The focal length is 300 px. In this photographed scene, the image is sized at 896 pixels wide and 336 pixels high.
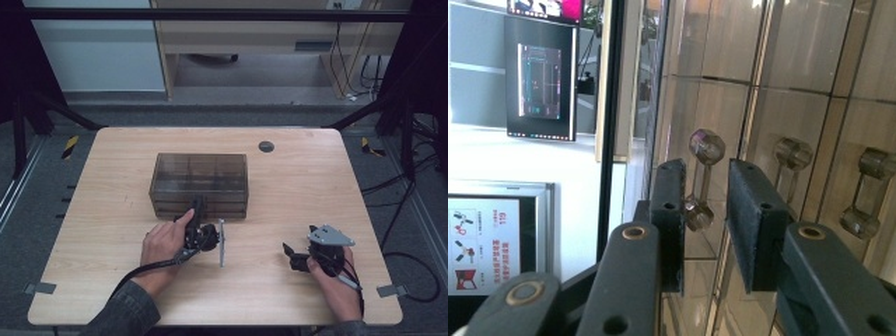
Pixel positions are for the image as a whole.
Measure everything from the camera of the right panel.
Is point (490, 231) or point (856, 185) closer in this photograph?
point (856, 185)

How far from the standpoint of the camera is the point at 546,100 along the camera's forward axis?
1.689m

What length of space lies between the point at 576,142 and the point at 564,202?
46.7 cm

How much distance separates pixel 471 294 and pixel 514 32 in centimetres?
132.7

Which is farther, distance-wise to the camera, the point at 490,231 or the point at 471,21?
the point at 471,21

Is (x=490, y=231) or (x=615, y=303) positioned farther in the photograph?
(x=490, y=231)

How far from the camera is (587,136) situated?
186.3 cm

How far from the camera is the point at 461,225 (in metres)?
1.357

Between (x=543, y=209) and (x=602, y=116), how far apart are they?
53.1 centimetres

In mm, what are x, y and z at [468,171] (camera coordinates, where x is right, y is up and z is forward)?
(-889, -16, 1326)

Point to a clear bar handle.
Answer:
[698,184]

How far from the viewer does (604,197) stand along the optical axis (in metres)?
1.123

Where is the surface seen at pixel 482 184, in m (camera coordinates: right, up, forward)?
(-0.829, -0.071, 1.329)

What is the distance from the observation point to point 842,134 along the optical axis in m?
0.120

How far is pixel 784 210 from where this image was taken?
0.075m

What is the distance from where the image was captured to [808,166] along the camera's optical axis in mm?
101

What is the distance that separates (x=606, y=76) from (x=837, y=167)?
0.992 meters

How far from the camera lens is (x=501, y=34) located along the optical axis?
173.0cm
